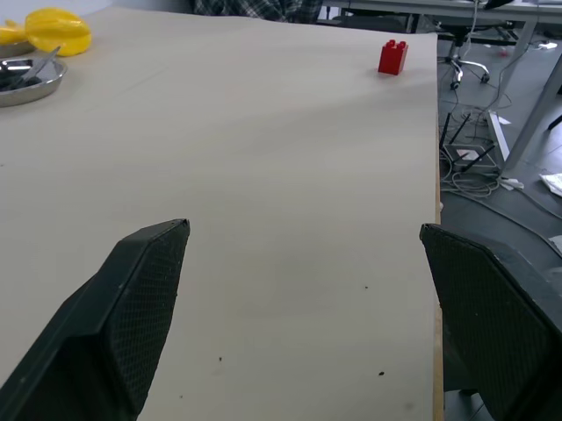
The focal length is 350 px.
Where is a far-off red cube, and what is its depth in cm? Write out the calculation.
Position in the image: (393, 57)
Opposite edges: (380, 54), (405, 59)
Span in the image = √((405 − 380)² + (59 − 54)²) = 25 px
Physical span ≈ 3.8 cm
Distance = focal length × physical span / span in the image = 350 × 3.8 / 25 = 53.2 cm
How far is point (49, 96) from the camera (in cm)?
45.8
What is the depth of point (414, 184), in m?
0.303
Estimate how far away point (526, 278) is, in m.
0.066
